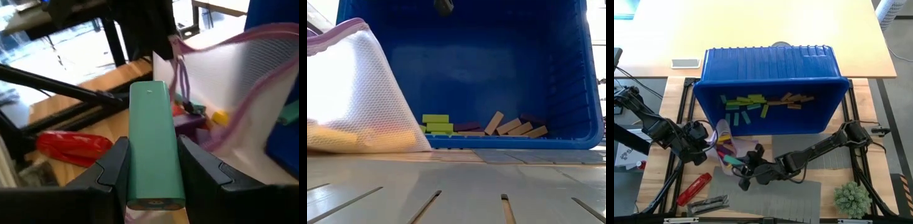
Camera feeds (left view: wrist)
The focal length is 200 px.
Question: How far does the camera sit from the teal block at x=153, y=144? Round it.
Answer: 4 inches, roughly.

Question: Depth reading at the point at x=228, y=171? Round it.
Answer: Estimated at 3 inches.

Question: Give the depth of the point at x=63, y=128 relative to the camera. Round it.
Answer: 16 inches, roughly.

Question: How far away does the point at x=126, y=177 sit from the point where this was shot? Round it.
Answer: Around 3 inches.

